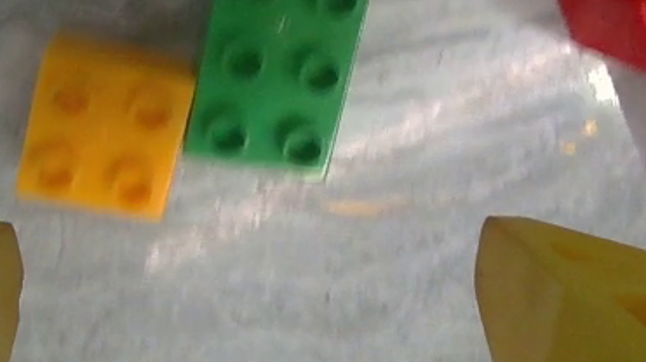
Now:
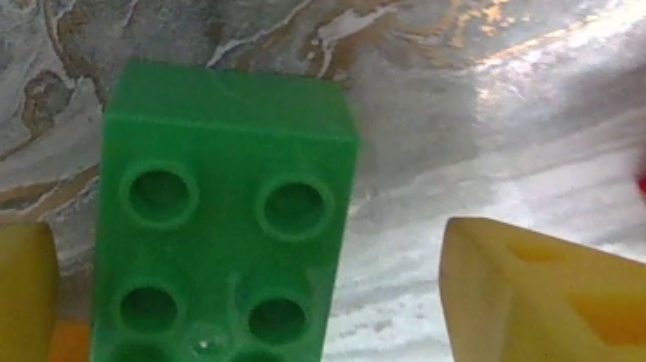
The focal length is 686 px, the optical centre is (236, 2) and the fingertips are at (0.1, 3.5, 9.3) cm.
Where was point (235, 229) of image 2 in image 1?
out of view
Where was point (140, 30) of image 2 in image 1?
out of view
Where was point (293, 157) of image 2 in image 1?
out of view
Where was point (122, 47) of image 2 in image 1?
out of view
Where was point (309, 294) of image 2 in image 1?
out of view
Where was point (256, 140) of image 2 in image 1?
out of view
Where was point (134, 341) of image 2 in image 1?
[246, 14]
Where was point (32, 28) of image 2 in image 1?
out of view
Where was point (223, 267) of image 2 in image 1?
out of view
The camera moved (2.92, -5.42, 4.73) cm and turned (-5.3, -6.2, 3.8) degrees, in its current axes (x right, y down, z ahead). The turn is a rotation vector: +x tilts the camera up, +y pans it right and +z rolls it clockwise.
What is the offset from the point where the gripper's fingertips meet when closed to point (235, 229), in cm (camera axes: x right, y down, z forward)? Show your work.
Match in image 1: out of view, so can't triangulate
Depth by eye ~ 8.4 cm
Right of the camera = (x - centre x) * depth / focal length = (235 - 236) * 8.4 / 686 = 0.0 cm
Down from the camera = (y - centre y) * depth / focal length = (229 - 2) * 8.4 / 686 = 2.8 cm
From the fingertips = (right, down, depth) - fingertips = (0.0, 2.8, 8.4) - (0.1, 3.5, 9.3) = (-0.1, -0.7, -0.9) cm
Between the fingers? maybe
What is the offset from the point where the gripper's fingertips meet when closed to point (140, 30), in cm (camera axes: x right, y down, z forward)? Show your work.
Match in image 1: out of view, so can't triangulate
Depth by eye ~ 9.9 cm
Right of the camera = (x - centre x) * depth / focal length = (140 - 236) * 9.9 / 686 = -1.4 cm
Down from the camera = (y - centre y) * depth / focal length = (30 - 2) * 9.9 / 686 = 0.4 cm
From the fingertips = (right, down, depth) - fingertips = (-1.4, 0.4, 9.9) - (0.1, 3.5, 9.3) = (-1.5, -3.1, 0.6) cm
Between the fingers? no
